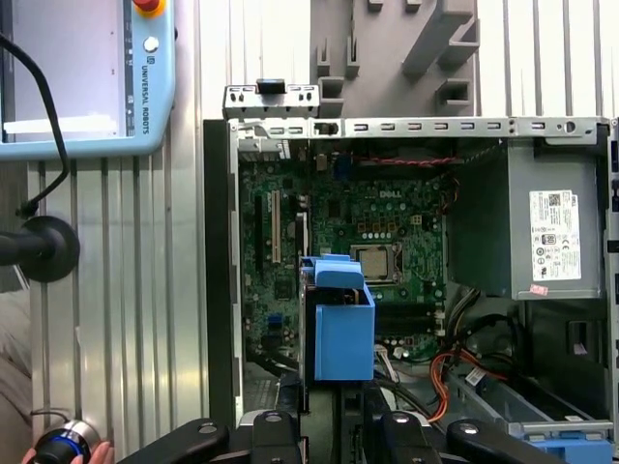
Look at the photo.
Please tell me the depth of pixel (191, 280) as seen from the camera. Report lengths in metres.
0.477

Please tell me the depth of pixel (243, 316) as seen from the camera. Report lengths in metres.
0.450

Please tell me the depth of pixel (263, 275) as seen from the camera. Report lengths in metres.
0.460

